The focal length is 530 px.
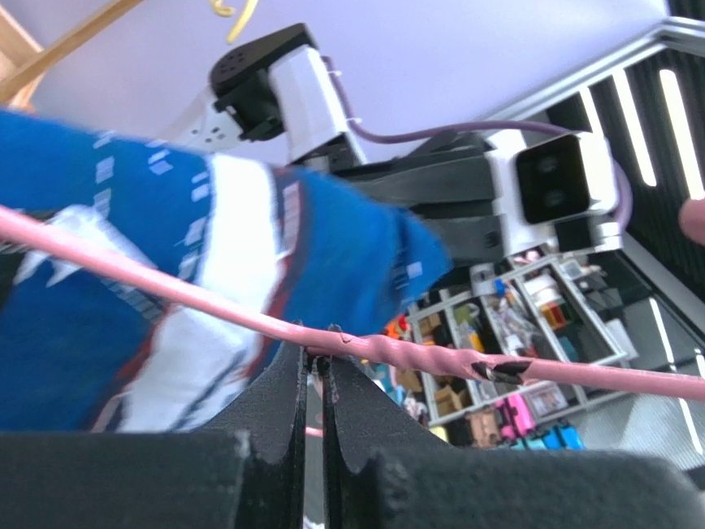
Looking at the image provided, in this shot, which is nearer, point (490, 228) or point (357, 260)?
point (357, 260)

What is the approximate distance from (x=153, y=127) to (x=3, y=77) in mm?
229

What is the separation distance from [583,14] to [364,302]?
804 mm

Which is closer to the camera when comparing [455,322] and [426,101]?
[426,101]

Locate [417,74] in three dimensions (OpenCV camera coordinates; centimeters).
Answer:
(10.2, -30.4, 85.2)

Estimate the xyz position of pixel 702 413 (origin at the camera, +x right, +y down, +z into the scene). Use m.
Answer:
(2.525, 1.076, 3.931)

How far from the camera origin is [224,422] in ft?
0.264

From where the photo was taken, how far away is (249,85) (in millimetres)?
552

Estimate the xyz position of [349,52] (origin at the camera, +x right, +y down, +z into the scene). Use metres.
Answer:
(-0.006, -0.333, 0.830)

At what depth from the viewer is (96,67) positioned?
0.823 meters

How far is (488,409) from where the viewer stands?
4.281m

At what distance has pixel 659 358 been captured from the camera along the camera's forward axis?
4.308m

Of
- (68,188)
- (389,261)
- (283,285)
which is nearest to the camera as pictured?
(68,188)

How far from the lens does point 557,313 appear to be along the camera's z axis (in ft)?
15.919

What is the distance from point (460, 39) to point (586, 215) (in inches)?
25.64

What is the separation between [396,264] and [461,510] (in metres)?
0.187

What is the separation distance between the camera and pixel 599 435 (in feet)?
13.510

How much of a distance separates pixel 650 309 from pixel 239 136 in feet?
16.162

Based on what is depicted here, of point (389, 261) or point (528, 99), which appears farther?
point (528, 99)

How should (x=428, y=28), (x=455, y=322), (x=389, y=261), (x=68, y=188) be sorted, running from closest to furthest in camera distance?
(x=68, y=188) < (x=389, y=261) < (x=428, y=28) < (x=455, y=322)

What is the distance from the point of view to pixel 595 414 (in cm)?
426.6

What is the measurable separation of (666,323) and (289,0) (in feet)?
15.381

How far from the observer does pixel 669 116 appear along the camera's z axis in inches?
142.74
